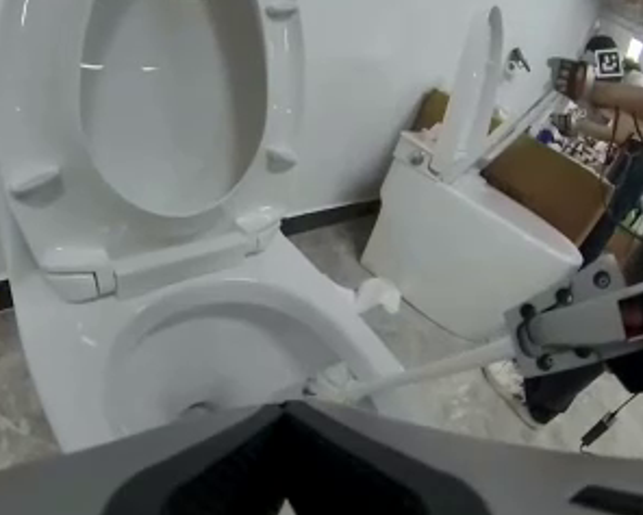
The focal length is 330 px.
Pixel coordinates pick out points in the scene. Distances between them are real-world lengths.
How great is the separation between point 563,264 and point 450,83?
0.966m

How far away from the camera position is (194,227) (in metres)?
0.358

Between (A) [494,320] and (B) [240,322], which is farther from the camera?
(A) [494,320]

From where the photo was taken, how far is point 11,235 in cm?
25.3

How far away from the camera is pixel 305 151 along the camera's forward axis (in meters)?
1.001

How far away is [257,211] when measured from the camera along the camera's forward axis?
1.436ft

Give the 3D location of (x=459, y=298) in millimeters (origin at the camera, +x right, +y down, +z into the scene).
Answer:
(438, 132, 1020)

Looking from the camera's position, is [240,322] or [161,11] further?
[240,322]

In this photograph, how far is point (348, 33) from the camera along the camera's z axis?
807mm

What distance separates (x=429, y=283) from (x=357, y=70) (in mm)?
712

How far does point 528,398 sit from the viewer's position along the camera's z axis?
33.19 inches

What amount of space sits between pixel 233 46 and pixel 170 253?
258mm

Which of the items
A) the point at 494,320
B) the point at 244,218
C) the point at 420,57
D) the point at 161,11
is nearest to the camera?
the point at 161,11

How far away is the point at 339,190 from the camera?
1.274 metres

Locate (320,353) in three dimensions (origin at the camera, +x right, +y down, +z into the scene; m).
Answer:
(0.000, 0.130, 0.439)

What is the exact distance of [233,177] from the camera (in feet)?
1.244

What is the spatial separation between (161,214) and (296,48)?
0.263 metres

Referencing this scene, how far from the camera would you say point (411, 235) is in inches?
41.57

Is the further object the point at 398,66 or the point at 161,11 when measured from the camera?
the point at 398,66

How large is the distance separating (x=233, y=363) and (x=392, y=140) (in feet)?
3.725

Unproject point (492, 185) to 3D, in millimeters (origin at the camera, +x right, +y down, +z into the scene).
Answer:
(613, -249, 1112)

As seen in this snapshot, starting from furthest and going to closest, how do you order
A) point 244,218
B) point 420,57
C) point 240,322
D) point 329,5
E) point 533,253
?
point 420,57, point 533,253, point 329,5, point 240,322, point 244,218

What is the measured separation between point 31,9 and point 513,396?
124.1 cm
